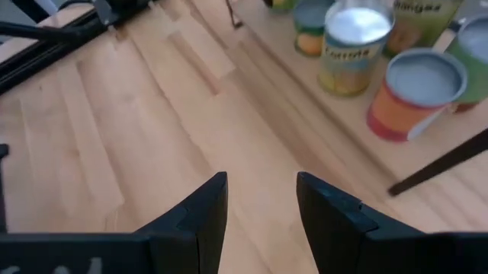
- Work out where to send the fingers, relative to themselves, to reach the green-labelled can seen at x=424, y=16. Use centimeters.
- 18cm right, 9cm up and 20cm forward
